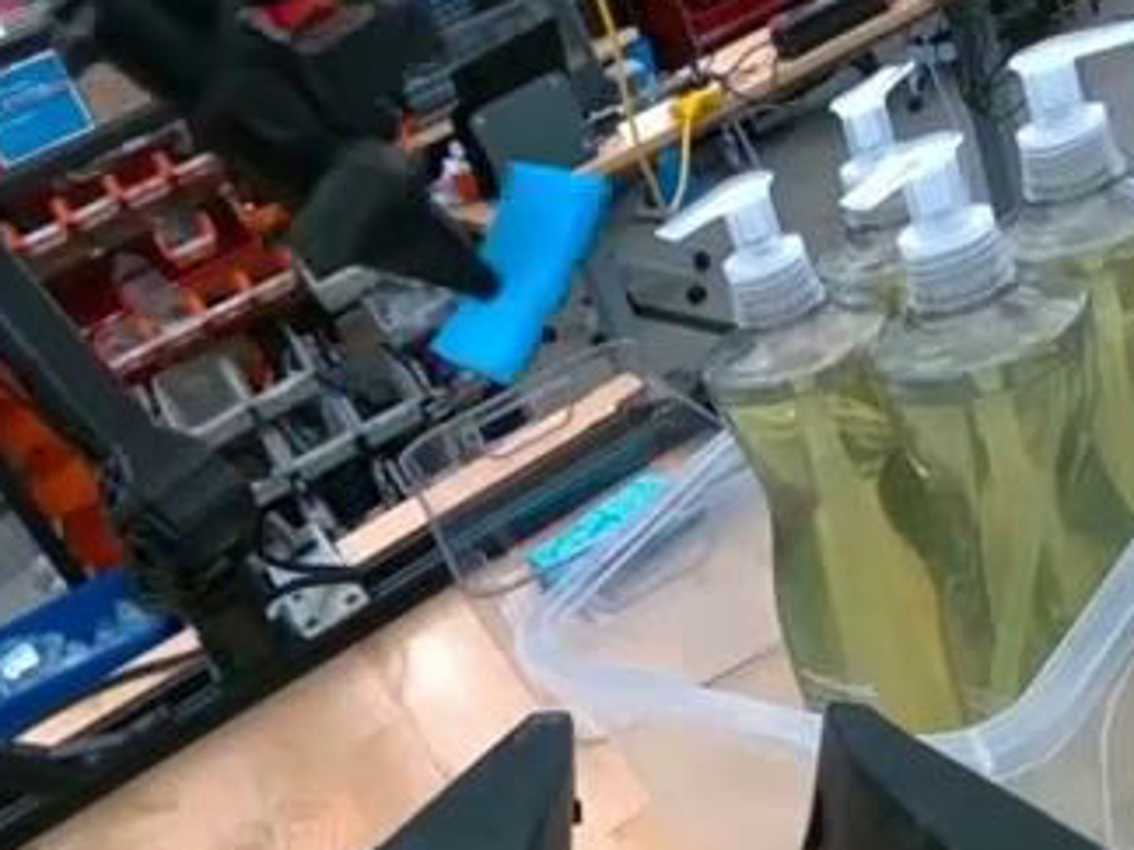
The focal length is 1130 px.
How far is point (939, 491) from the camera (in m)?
0.33
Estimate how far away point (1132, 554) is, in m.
0.29
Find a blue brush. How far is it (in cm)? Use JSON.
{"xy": [551, 204], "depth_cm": 53.7}
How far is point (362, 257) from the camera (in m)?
0.50
